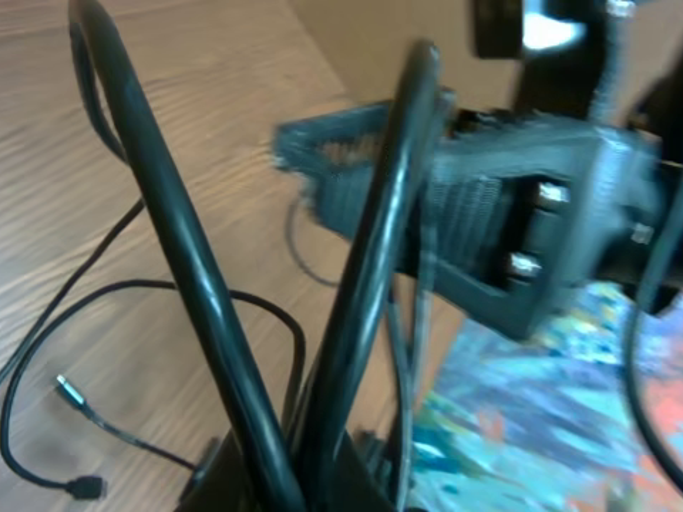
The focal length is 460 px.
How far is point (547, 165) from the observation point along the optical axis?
0.429 feet

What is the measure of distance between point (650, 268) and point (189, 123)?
0.485 metres

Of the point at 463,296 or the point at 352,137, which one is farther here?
the point at 352,137

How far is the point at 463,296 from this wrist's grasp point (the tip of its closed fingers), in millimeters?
70

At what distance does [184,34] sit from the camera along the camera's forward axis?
57.8 centimetres

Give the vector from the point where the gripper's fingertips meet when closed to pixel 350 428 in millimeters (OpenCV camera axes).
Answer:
(20, 175, 465)

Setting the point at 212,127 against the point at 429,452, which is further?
the point at 429,452

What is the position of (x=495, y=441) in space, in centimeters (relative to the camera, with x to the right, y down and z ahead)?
(35.1, 42.6, 109.2)

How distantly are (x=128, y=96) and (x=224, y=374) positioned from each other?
4.5 cm

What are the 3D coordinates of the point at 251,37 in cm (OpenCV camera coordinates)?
(-13.2, -31.8, 66.3)

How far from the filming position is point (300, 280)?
582 millimetres

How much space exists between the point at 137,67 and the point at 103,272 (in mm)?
253

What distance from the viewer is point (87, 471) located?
358 mm

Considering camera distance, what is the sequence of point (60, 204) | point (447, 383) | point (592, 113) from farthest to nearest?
point (447, 383) → point (60, 204) → point (592, 113)

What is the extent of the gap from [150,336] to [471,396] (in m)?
0.820

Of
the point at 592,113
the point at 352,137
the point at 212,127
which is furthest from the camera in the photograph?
the point at 212,127

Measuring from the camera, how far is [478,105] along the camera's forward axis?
70.6cm

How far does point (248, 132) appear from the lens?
60.1 cm

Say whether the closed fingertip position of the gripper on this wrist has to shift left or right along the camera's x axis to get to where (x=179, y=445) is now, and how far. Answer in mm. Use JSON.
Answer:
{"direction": "left", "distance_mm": 140}

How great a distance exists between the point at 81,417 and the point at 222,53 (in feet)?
1.583

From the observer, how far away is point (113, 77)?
7.1 cm

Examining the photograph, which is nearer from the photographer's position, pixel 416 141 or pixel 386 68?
pixel 416 141

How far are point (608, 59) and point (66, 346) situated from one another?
415 millimetres

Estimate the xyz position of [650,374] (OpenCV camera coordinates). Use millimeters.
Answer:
(518, 200, 822)

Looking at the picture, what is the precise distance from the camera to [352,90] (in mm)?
786

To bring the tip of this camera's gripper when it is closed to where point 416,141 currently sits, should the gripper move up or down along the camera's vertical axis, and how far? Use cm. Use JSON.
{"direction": "up", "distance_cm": 5.3}

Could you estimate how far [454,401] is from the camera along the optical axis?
109.5 cm
